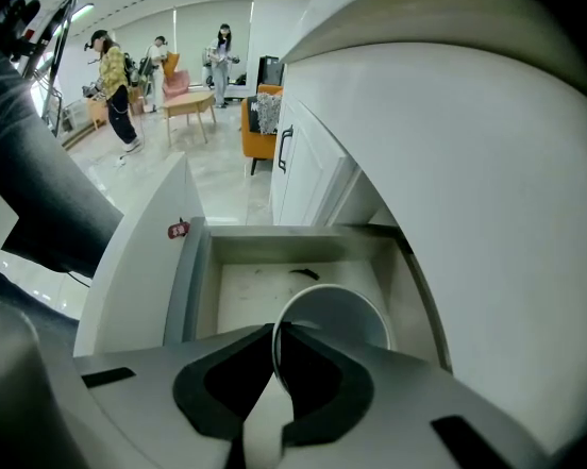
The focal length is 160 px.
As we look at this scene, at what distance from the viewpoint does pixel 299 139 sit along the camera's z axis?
0.978 ft

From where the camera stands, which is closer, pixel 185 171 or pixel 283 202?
pixel 185 171

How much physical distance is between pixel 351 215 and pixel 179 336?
0.20m

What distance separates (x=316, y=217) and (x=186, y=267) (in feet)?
0.52

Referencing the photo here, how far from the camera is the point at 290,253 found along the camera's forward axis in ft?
0.61

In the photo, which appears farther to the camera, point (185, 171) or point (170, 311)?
point (185, 171)

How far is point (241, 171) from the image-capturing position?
120.1 centimetres

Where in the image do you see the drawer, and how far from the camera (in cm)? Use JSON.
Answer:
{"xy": [248, 281], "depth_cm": 18.0}

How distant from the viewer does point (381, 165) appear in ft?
0.29

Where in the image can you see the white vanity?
(493,180)

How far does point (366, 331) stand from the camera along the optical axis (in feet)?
0.36

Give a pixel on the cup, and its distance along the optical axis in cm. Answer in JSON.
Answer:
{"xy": [349, 310], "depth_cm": 11.7}

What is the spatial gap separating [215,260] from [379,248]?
0.674 feet

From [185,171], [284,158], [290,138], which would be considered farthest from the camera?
[284,158]

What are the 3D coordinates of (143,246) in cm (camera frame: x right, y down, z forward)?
(-8.0, 0.5, 6.3)

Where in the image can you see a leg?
(46, 189)

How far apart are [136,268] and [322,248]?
0.563 feet

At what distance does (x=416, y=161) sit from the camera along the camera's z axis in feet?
0.21

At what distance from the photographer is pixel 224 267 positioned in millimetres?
184

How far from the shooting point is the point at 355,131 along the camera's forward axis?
0.11m

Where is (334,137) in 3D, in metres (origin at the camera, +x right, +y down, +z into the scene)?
(0.045, -0.105, 0.158)
